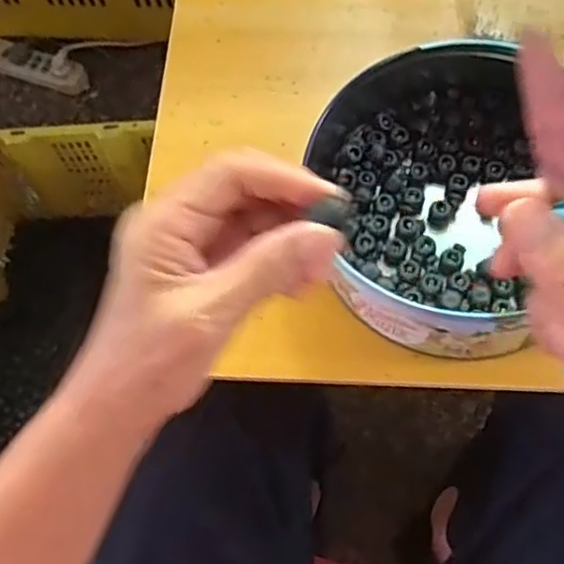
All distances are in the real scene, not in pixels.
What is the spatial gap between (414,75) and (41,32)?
0.873 meters

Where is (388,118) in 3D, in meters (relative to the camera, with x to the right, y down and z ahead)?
(0.075, -0.115, 0.450)

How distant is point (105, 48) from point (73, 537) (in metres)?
0.982

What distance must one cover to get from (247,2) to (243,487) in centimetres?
37.7

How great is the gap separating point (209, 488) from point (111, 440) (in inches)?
8.52

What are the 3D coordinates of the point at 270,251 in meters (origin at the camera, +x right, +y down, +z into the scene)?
(-0.004, -0.012, 0.256)

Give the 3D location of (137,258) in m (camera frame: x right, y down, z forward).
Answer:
(-0.057, -0.010, 0.261)

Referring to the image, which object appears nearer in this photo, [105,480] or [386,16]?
[105,480]

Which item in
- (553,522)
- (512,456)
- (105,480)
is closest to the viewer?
(105,480)

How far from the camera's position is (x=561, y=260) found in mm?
228

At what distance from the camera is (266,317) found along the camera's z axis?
421 mm

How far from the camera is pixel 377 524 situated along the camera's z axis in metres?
0.868

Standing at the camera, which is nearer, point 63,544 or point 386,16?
point 63,544

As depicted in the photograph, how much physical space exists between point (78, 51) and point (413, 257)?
89.7 cm

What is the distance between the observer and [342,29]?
498mm

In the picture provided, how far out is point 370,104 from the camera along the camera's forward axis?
45.1cm

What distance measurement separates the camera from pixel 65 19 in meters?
1.085

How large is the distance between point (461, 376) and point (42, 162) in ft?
2.161

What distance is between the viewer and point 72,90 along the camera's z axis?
3.706 ft

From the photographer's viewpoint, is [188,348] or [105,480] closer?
[188,348]

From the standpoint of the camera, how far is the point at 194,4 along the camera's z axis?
516 millimetres

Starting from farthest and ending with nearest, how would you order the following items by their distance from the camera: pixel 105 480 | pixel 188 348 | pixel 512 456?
pixel 512 456 → pixel 105 480 → pixel 188 348

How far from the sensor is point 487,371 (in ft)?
1.294
